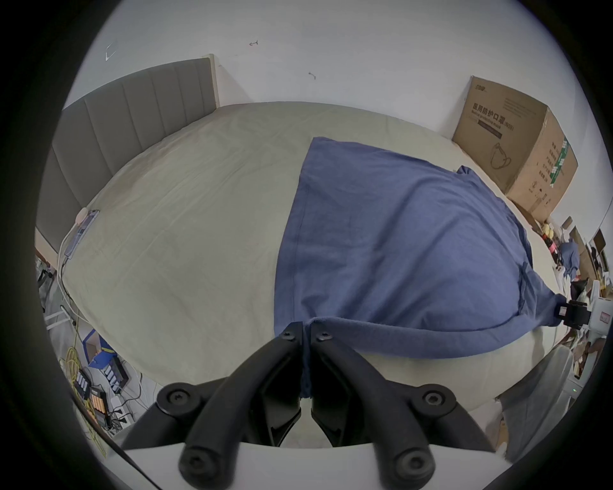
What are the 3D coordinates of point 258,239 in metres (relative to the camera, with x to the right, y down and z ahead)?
(-0.059, -0.007, 0.218)

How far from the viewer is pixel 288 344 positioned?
0.266ft

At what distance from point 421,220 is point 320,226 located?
0.559 ft

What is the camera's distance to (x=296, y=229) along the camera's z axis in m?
0.230

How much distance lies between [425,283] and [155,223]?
402 mm

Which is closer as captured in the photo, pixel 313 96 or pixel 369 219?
pixel 369 219

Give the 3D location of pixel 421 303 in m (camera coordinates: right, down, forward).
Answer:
(0.127, 0.064, 0.169)

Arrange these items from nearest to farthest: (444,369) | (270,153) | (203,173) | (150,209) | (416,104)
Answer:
1. (444,369)
2. (150,209)
3. (203,173)
4. (270,153)
5. (416,104)

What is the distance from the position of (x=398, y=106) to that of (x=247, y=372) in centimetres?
123.3

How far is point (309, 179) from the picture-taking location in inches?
11.73

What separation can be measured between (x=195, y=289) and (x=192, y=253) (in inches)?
2.05

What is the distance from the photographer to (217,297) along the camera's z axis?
0.170 meters

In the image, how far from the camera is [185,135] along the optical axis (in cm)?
49.6

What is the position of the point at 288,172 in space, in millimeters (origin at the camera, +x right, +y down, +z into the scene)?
(-34, -134, 312)

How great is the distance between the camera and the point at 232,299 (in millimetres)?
171

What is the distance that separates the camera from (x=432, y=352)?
0.130 m

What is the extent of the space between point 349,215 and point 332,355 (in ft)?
0.682

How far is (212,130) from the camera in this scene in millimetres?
485

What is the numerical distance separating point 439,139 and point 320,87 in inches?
27.66

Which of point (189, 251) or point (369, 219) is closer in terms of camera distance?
point (189, 251)

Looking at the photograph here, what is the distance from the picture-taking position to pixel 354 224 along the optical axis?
0.240 m

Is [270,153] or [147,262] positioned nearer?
[147,262]

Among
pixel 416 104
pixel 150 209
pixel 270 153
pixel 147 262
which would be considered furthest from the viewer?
pixel 416 104
